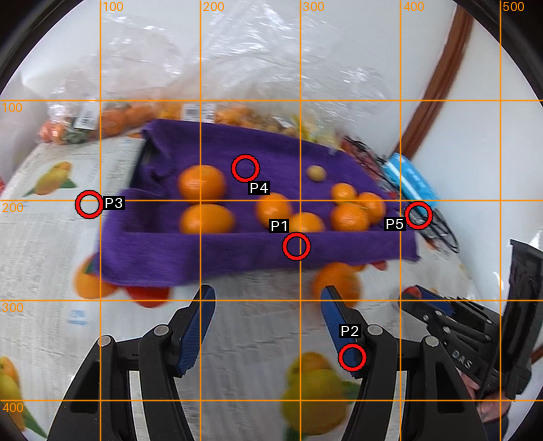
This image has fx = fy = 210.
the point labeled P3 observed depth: 0.143 m
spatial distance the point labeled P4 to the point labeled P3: 0.188 m
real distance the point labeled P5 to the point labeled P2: 0.412 m
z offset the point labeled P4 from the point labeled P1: 0.098 m
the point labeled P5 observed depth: 0.352 m
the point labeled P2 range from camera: 0.066 m
